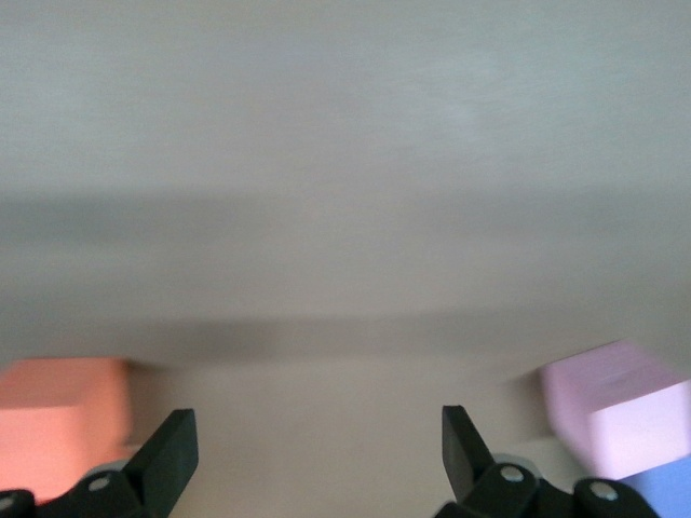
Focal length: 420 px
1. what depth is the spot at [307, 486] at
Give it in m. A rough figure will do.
Approx. 0.32 metres
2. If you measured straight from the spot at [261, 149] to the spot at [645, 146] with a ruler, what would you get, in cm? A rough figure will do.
Approx. 25 centimetres
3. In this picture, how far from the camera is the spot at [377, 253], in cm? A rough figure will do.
Approx. 28 centimetres
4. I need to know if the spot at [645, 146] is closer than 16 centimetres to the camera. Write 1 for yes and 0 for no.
0
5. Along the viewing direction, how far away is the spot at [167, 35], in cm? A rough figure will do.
Approx. 23 centimetres
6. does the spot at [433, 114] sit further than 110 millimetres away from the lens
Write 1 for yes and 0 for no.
1
